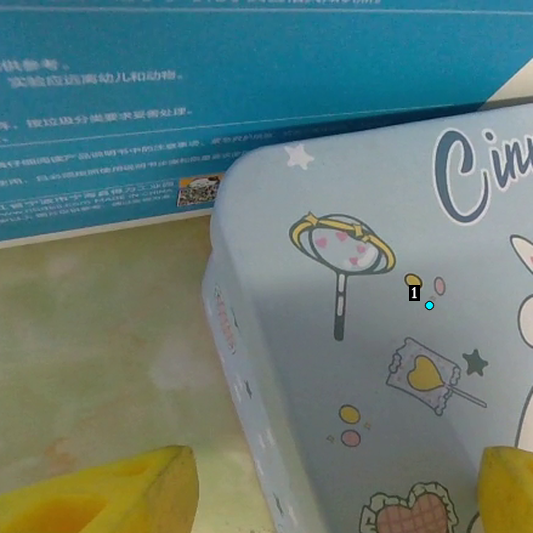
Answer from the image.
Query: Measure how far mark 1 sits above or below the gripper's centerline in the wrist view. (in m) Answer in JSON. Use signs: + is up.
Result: {"up_m": 0.021}
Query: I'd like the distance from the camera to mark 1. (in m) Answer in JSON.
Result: {"estimate_m": 0.099}
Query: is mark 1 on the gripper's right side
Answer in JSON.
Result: {"estimate": true}
